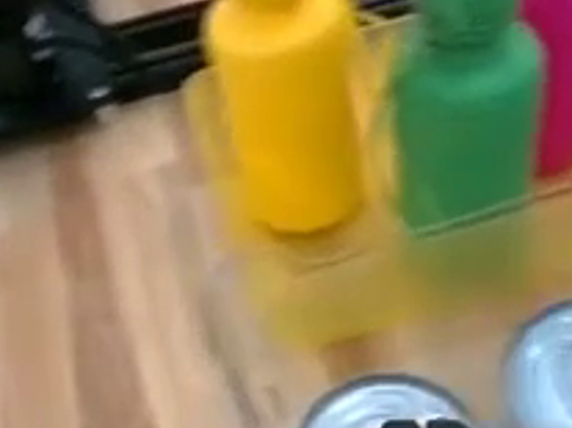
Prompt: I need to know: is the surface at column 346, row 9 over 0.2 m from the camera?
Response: Yes.

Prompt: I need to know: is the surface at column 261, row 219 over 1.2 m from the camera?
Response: No.

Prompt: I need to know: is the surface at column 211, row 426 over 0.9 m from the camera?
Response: No.

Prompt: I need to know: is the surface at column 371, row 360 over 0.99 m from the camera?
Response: No.

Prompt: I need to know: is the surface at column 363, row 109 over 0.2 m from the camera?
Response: Yes.

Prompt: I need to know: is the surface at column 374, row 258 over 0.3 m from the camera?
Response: Yes.

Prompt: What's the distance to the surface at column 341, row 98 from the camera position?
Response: 0.483 m.

